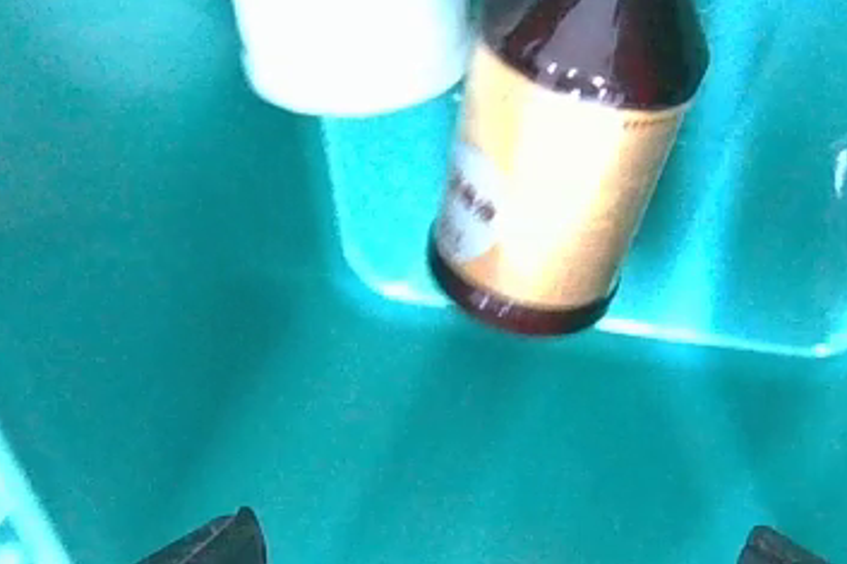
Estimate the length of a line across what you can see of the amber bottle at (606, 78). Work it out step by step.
Physical span ≈ 3.9 cm
Endpoints: (476, 51), (692, 97)
Apparent span = √((692 - 476)² + (97 - 51)²) = 221 px
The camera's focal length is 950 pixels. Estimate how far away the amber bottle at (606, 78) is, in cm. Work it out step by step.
Depth = focal length · physical span / apparent span = 950 · 3.9 / 221 = 16.8 cm
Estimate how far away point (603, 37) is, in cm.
15.8
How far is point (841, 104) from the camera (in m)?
0.199
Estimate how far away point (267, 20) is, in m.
0.168
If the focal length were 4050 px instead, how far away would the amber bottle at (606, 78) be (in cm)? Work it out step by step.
Depth = focal length · physical span / apparent span = 4050 · 3.9 / 221 = 71.5 cm
